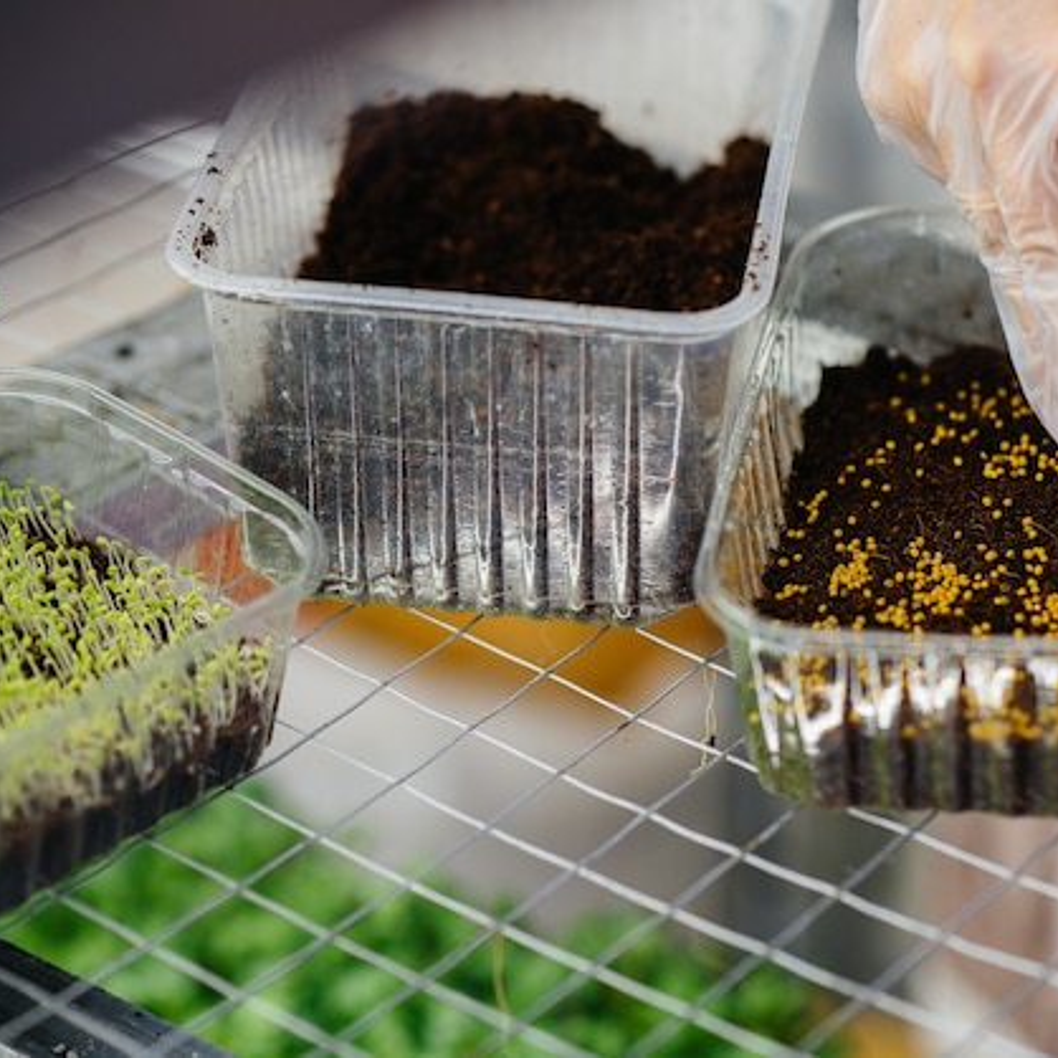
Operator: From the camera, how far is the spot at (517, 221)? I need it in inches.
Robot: 28.6 in
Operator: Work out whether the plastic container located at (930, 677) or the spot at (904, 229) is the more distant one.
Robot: the spot at (904, 229)
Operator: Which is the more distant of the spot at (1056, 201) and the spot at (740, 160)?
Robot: the spot at (740, 160)
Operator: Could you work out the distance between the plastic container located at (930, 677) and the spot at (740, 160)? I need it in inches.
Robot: 8.2 in
